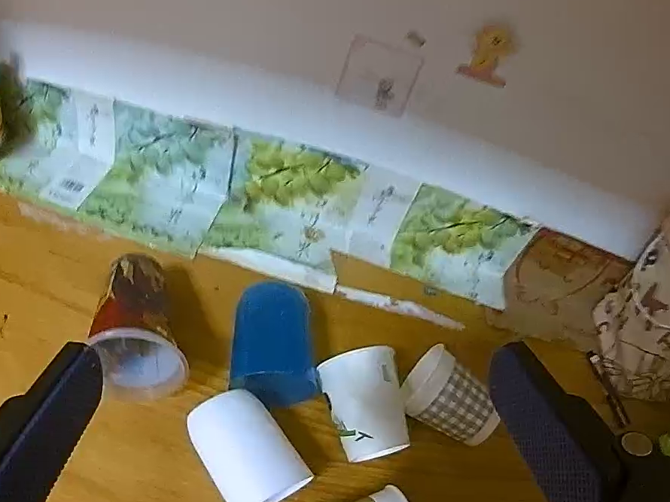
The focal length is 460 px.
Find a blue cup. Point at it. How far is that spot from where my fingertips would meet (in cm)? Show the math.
Where the fingertips would meet: pixel (290, 334), depth ~ 13.1 cm
Blue cup: pixel (271, 343), depth ~ 36.6 cm
Ahead = object depth - fingertip depth = 36.6 - 13.1 = 23.5 cm
Right of the fingertips ~ -1.6 cm
Down from the fingertips ~ 7.1 cm
Straight-line distance = sqrt(ahead**2 + right**2 + down**2) = sqrt(23.5**2 + (-1.6)**2 + 7.1**2) = 24.6 cm
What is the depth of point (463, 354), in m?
0.464
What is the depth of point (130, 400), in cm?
35.5
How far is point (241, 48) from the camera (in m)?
0.446
